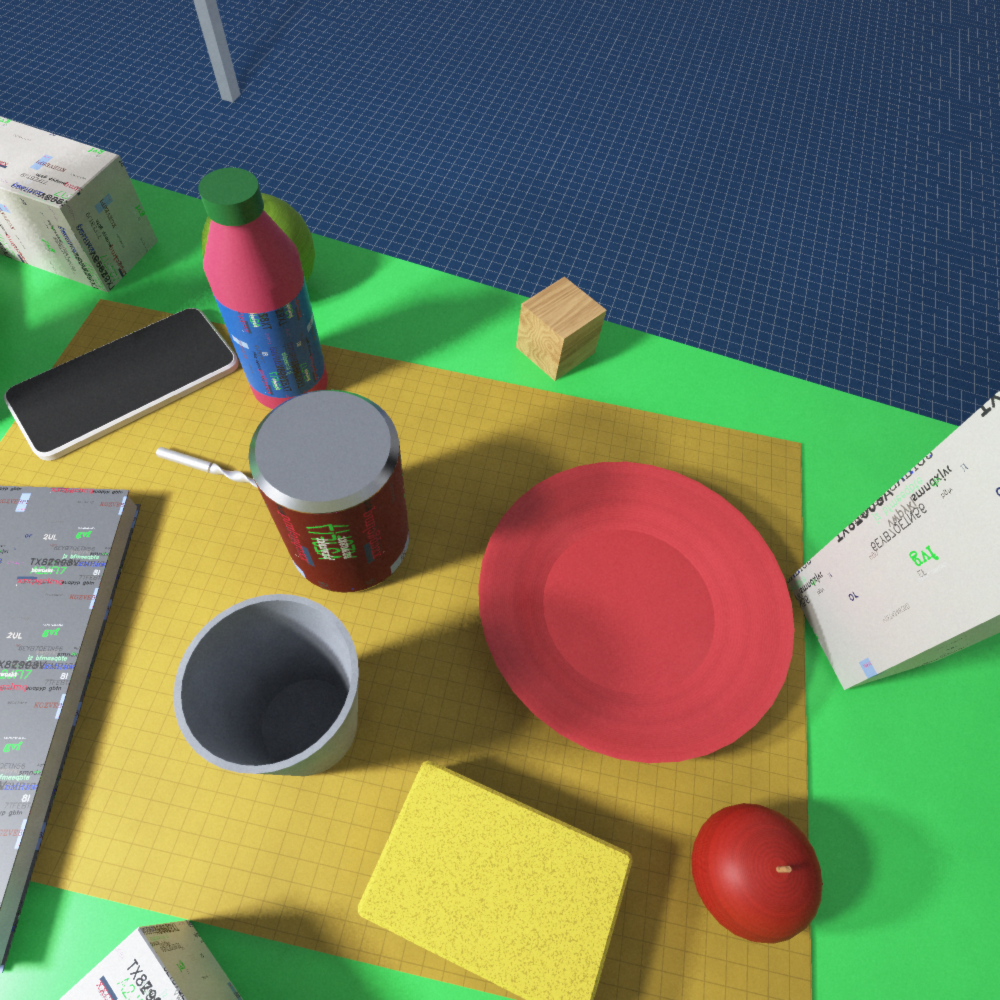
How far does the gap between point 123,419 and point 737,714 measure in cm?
43.0

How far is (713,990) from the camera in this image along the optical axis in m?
0.33

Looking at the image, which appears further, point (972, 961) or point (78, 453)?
point (78, 453)

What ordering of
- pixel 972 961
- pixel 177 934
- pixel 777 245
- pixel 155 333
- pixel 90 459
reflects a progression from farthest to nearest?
pixel 777 245
pixel 155 333
pixel 90 459
pixel 972 961
pixel 177 934

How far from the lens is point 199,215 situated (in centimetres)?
57.3

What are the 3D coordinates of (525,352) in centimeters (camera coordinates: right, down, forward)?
(1.9, -11.3, 51.9)

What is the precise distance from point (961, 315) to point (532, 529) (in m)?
1.49

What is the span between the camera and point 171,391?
1.542 ft

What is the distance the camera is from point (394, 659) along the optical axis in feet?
1.30

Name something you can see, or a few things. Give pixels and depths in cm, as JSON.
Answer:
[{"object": "plate", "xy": [636, 612], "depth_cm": 41.8}]

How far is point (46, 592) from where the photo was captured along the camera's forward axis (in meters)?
0.38

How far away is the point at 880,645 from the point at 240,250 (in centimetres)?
40.7

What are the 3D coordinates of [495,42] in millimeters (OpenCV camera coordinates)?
(-12, -1267, 1884)

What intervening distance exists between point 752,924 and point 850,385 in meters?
1.27

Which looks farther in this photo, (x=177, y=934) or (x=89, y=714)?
(x=89, y=714)

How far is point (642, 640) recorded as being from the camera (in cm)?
40.9

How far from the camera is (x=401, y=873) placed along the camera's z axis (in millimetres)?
315

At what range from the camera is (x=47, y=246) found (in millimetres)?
501
